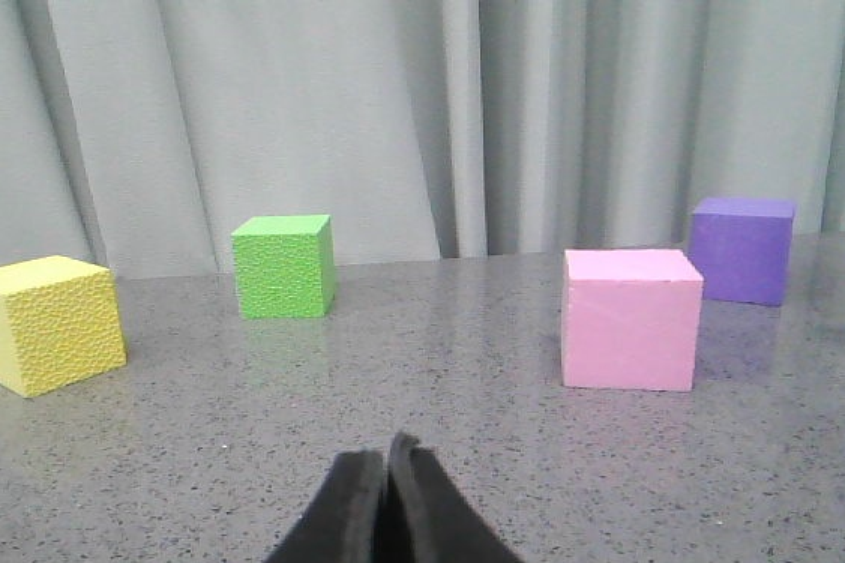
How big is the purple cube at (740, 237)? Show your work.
True size ≈ 7.4 cm
Endpoints: (733, 301), (745, 198)
Size in pixels = √((745 − 733)² + (301 − 198)²) = 104 px
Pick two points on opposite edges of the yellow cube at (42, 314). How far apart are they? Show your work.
True size ≈ 7.8 cm
Endpoints: (31, 261), (58, 386)
Size in pixels = √((58 − 31)² + (386 − 261)²) = 128 px
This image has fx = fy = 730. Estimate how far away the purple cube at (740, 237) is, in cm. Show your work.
Depth = focal length × true size / size in pixels = 730 × 7.4 / 104 = 51.9 cm
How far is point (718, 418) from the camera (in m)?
0.346
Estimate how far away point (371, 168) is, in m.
0.624
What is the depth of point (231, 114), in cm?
60.8
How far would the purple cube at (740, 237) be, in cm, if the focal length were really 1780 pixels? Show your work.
Depth = focal length × true size / size in pixels = 1780 × 7.4 / 104 = 126.7 cm
